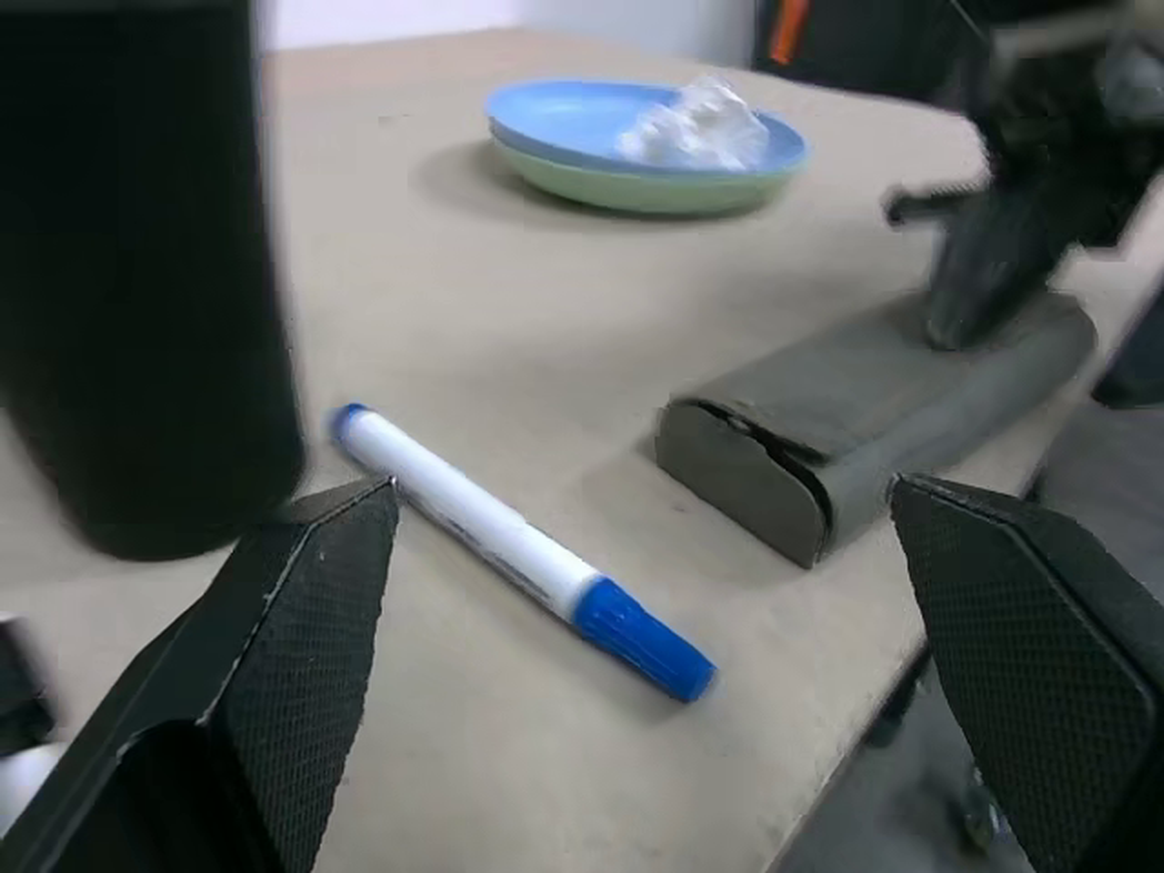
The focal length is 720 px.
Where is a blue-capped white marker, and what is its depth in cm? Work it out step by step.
Position in the image: (548, 571)
Edge pixels: (504, 573), (537, 530)
Apparent span = sqrt((537 - 504)^2 + (573 - 530)^2) = 54 px
Real span ≈ 1.2 cm
Distance from the camera = focal length * real span / apparent span = 720 * 1.2 / 54 = 16.0 cm
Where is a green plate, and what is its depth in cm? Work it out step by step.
Position in the image: (628, 191)
Edge pixels: (518, 172), (773, 196)
Apparent span = sqrt((773 - 518)^2 + (196 - 172)^2) = 256 px
Real span ≈ 13.5 cm
Distance from the camera = focal length * real span / apparent span = 720 * 13.5 / 256 = 38.0 cm
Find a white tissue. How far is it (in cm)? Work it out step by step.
Position in the image: (710, 131)
Edge pixels: (638, 119), (762, 125)
Apparent span = sqrt((762 - 638)^2 + (125 - 119)^2) = 124 px
Real span ≈ 6.7 cm
Distance from the camera = focal length * real span / apparent span = 720 * 6.7 / 124 = 38.9 cm
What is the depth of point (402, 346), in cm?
24.7
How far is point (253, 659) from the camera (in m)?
0.061
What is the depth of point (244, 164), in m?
0.133
